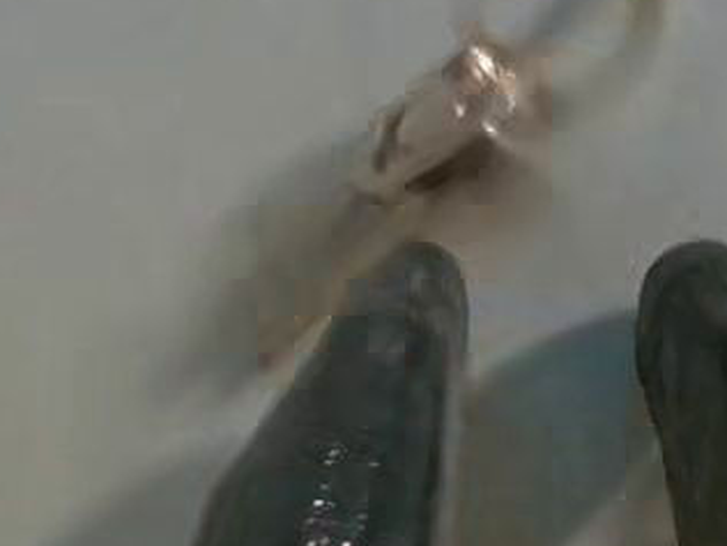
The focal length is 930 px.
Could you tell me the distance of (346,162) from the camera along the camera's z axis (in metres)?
0.134

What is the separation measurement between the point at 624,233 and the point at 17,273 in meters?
0.102

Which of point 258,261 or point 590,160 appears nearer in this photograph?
point 590,160

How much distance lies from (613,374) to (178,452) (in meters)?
0.067

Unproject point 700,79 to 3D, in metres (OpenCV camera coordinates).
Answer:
(0.041, -0.024, 0.111)

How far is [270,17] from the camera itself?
143mm

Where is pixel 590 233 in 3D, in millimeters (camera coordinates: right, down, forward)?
(28, -5, 116)

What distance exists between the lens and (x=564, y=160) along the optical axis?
11.9 cm

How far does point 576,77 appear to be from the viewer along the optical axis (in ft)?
0.390

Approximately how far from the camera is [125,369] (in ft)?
0.493

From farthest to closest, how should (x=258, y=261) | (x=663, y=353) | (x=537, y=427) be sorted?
(x=258, y=261)
(x=537, y=427)
(x=663, y=353)

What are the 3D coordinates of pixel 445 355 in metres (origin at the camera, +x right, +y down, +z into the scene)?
(0.007, 0.007, 0.081)

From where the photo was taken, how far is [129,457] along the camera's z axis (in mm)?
148

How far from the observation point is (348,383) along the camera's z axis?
7.2cm

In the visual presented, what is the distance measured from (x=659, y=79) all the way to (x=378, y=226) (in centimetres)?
4.3

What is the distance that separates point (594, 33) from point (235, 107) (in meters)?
0.056

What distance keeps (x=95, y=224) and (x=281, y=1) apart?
1.85 inches

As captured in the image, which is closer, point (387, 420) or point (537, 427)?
point (387, 420)

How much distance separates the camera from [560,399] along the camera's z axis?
0.116 meters

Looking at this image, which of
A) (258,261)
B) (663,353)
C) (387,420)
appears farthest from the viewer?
(258,261)

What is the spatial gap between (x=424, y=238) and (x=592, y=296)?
0.97 inches

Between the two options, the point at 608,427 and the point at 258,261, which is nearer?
the point at 608,427

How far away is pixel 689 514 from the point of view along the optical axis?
0.087m
